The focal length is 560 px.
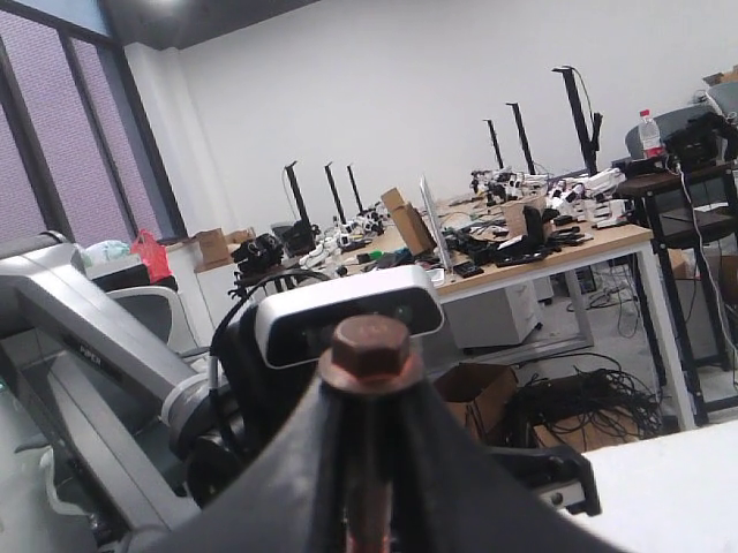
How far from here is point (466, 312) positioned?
300.4 centimetres

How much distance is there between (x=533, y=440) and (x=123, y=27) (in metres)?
4.09

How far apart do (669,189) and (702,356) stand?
769mm

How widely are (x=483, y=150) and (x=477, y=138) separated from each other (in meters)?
0.09

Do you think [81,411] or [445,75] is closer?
[81,411]

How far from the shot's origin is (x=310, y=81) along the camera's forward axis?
4021 mm

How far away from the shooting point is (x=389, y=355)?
0.10 meters

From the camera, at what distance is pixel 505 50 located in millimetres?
3672

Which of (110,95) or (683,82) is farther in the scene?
(110,95)

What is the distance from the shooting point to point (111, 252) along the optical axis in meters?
3.32

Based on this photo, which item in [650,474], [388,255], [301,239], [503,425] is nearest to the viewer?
[650,474]

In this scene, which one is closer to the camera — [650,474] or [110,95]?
[650,474]

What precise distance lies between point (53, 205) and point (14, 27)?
3.521ft

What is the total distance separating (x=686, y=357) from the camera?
5.992ft

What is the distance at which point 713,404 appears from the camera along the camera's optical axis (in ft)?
6.27

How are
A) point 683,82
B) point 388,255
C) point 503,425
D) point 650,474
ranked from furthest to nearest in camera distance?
point 683,82 > point 388,255 > point 503,425 > point 650,474

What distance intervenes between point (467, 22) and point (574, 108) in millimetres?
2082

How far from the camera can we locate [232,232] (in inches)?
172.60

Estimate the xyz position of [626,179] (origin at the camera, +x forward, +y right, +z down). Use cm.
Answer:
(188.8, 85.2, -23.7)

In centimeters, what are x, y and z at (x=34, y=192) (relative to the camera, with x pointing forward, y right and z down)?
(318.9, -188.8, -32.1)

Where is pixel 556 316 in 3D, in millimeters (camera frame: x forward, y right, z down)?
(3154, 1036, 368)

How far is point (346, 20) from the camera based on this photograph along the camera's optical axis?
12.730ft

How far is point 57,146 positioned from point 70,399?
11.427ft
